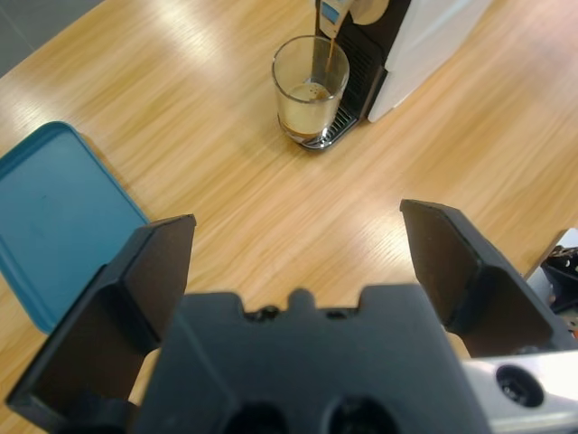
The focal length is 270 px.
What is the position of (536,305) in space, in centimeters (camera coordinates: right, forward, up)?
(5.6, 6.2, -1.6)

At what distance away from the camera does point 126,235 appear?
1.074ft

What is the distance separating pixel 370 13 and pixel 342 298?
0.899 ft

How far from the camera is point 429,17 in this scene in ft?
0.709

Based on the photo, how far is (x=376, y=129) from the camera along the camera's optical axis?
358 mm

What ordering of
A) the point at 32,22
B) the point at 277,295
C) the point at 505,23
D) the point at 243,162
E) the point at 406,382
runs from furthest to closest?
the point at 32,22 → the point at 505,23 → the point at 243,162 → the point at 277,295 → the point at 406,382

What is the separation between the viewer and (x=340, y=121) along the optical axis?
331 millimetres

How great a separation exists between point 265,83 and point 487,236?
1.153ft

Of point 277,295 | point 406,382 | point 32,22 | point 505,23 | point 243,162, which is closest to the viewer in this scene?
point 406,382

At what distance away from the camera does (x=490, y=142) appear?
35.7 centimetres

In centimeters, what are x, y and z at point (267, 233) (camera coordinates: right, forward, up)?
(-3.4, 33.3, 0.1)

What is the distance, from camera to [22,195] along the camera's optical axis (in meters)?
0.334

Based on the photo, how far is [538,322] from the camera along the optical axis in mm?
60

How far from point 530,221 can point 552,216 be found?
3.3 centimetres

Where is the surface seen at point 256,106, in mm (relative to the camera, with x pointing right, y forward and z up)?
(-53, 361, 173)

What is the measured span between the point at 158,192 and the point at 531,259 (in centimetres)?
47.7

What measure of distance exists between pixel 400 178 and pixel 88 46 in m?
0.473

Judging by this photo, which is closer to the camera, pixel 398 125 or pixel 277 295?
pixel 277 295

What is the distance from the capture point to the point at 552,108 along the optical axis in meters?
0.367

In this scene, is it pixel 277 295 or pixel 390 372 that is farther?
pixel 277 295

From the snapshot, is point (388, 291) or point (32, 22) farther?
point (32, 22)

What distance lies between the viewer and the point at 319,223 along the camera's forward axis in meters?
0.336

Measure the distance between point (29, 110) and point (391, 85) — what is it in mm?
472
